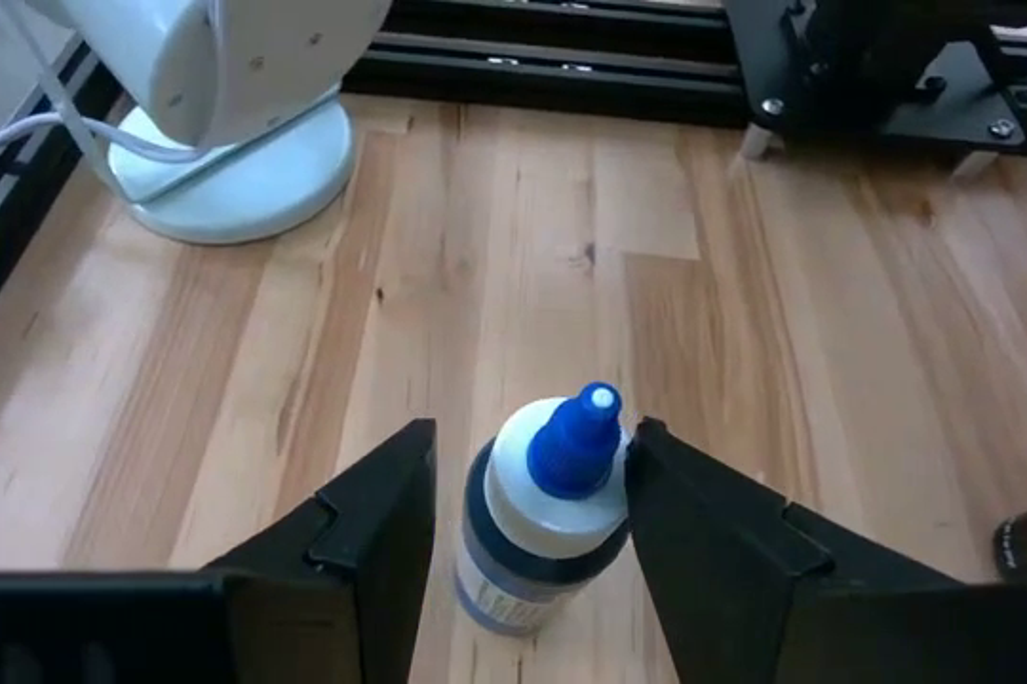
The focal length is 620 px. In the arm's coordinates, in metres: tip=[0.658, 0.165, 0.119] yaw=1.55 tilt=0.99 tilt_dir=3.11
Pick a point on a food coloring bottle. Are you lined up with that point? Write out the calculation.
Food coloring bottle: pixel (537, 523)
Spot straight below the gripper: (542, 455)
Offset right in the picture ≈ -0.001 m
Offset up in the picture ≈ -0.010 m
Picture right, in the arm's axes = (cos(yaw), sin(yaw)) = (cos(1.55), sin(1.55)) = (0.021, 1.000)
Picture up, in the arm's axes = (-sin(yaw), cos(yaw)) = (-1.000, 0.021)
Move = offset right × picture right + offset up × picture up = -0.001 × (0.021, 1.000) + (-0.010) × (-1.000, 0.021) = (0.010, -0.001) m
Target = tip + move = (0.658, 0.165) + (0.010, -0.001) = (0.668, 0.164) m
Distance to move = √(0.010² + (-0.001)²) = 0.010 m
Lined up (within 0.02 m)? 0.010 < 0.02, so yes
